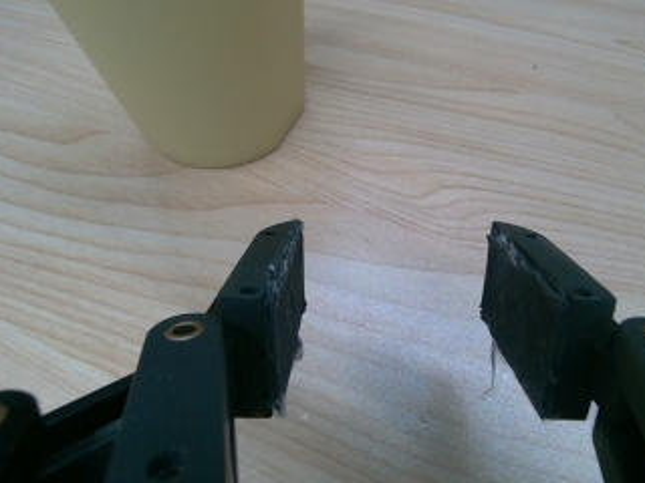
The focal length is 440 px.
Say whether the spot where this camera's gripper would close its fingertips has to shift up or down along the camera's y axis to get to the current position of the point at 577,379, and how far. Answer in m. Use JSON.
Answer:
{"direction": "down", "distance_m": 0.018}

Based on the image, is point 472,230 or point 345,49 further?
point 345,49

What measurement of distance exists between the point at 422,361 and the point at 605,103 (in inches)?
5.92

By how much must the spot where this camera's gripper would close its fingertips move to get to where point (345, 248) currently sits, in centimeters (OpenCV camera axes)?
(-1.0, -0.4, 4.4)

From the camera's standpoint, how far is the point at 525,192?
6.40 inches

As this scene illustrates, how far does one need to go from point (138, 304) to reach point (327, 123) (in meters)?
0.106

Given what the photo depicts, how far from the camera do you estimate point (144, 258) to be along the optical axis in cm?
16.1

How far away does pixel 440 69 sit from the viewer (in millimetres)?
210

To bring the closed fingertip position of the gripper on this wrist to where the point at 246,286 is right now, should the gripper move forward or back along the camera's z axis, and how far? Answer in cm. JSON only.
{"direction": "back", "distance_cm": 3.4}

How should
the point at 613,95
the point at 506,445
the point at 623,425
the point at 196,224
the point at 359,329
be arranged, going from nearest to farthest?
the point at 623,425 → the point at 506,445 → the point at 359,329 → the point at 196,224 → the point at 613,95

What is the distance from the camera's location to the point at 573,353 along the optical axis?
2.78 inches

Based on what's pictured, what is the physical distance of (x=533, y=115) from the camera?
18.6 centimetres

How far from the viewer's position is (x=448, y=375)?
12.7 cm

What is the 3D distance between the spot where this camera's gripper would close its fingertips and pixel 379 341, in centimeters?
3.4

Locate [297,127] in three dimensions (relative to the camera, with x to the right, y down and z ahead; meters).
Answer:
(-0.011, -0.050, 0.194)

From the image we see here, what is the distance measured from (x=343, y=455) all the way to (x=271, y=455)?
2.0 centimetres

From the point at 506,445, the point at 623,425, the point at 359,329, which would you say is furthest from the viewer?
the point at 359,329

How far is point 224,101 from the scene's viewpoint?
0.506ft

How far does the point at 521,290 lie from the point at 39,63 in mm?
264

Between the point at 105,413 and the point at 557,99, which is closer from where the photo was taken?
the point at 105,413

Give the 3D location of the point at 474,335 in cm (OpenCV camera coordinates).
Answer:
(4.7, 2.9, 13.3)

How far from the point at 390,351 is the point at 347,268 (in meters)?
0.033

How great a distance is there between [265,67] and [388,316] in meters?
0.095

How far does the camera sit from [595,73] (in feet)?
0.656

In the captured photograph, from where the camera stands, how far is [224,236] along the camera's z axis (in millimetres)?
164

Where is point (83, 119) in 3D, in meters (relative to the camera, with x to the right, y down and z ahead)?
(-0.109, -0.056, 0.209)
